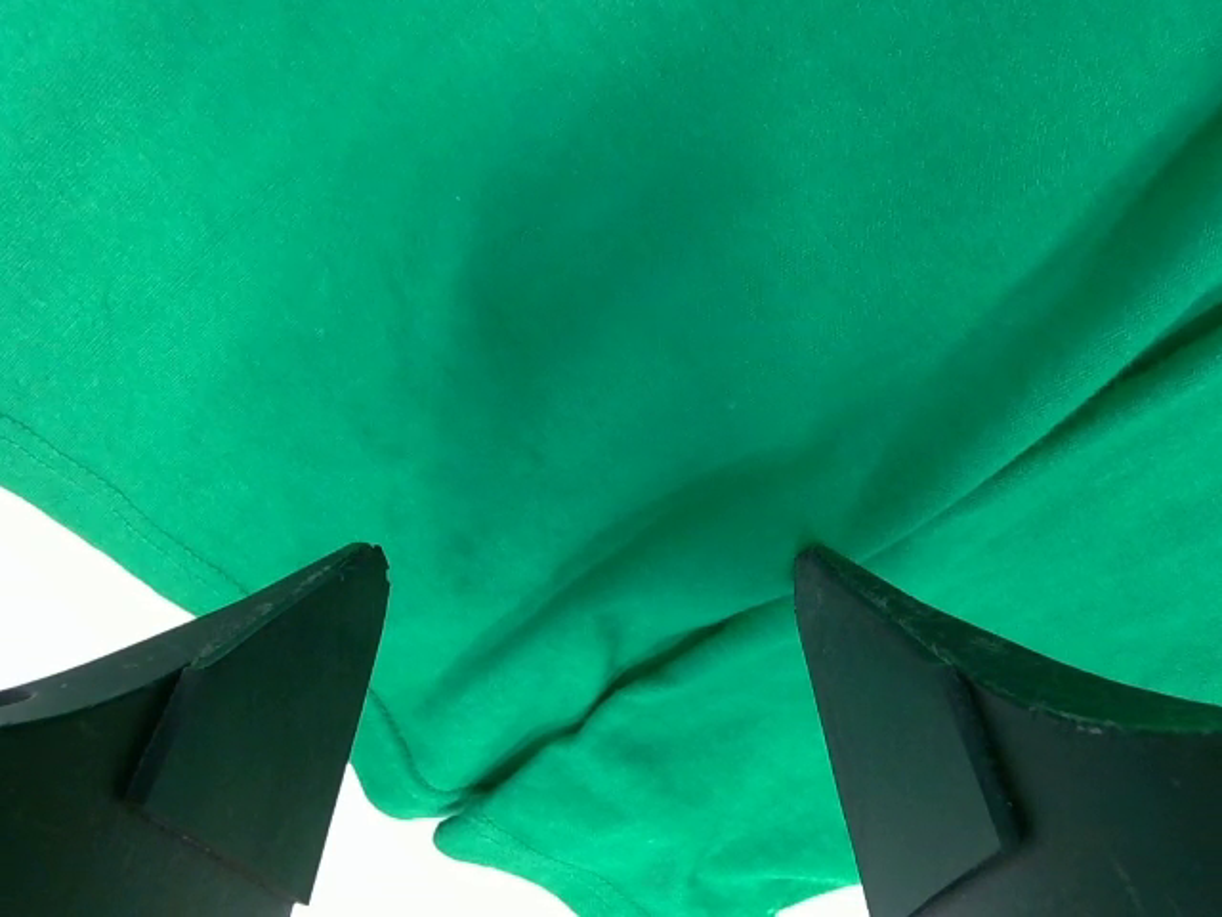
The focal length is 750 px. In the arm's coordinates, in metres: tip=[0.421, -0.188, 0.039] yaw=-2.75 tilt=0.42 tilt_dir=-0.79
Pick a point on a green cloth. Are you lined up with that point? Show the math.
Green cloth: pixel (592, 306)
Where the gripper would land: (607, 491)
Offset right in the picture ≈ -0.003 m
Offset up in the picture ≈ 0.043 m
Picture right, in the arm's axes = (cos(yaw), sin(yaw)) = (cos(-2.75), sin(-2.75)) = (-0.924, -0.382)
Picture up, in the arm's axes = (-sin(yaw), cos(yaw)) = (0.382, -0.924)
Move = offset right * picture right + offset up * picture up = -0.003 * (-0.924, -0.382) + 0.043 * (0.382, -0.924) = (0.019, -0.039) m
New position = tip + move = (0.421, -0.188) + (0.019, -0.039) = (0.440, -0.227) m
Distance to move = sqrt(0.019^2 + (-0.039)^2) = 0.043 m
Lined up (within 0.02 m)? 0.043 >= 0.02, so no
